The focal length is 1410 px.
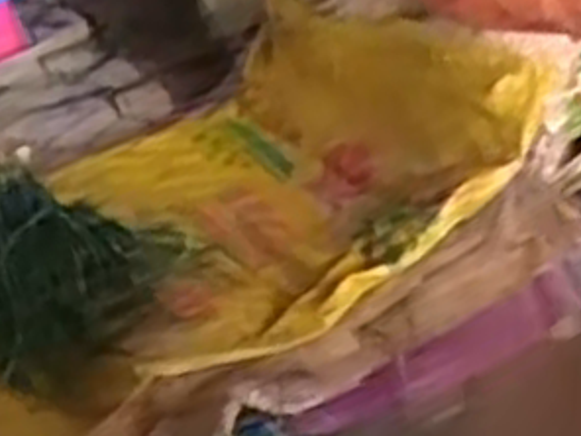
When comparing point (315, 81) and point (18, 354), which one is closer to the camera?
point (18, 354)

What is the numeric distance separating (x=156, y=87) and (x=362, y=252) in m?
0.686

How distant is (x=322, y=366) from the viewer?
4.167 ft

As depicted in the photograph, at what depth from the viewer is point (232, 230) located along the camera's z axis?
4.975 ft

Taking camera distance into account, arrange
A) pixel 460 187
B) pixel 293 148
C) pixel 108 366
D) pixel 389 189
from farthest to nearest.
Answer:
pixel 293 148, pixel 389 189, pixel 460 187, pixel 108 366

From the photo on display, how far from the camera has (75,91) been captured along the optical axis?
6.538 ft

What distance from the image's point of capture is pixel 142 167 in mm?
1675

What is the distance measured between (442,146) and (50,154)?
21.60 inches

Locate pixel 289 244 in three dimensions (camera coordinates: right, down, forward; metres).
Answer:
(-0.001, 0.028, 1.485)

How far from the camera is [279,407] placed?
1224 millimetres

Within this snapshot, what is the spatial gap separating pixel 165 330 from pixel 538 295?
34.6 centimetres

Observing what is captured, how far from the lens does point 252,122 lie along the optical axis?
68.47 inches

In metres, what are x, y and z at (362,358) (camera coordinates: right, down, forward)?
(0.065, 0.128, 1.289)

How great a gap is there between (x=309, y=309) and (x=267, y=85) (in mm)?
502

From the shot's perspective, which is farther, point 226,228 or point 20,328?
point 226,228

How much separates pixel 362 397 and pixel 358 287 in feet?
0.420

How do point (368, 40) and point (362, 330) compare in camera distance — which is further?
point (368, 40)

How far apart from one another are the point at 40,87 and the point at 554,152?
79.8 cm

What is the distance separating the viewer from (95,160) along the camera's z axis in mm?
1730

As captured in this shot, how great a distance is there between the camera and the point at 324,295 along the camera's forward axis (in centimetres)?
133.6

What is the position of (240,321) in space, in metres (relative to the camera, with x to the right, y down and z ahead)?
(-0.047, 0.096, 1.306)

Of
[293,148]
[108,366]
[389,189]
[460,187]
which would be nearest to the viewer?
[108,366]

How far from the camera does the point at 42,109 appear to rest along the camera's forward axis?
1940mm
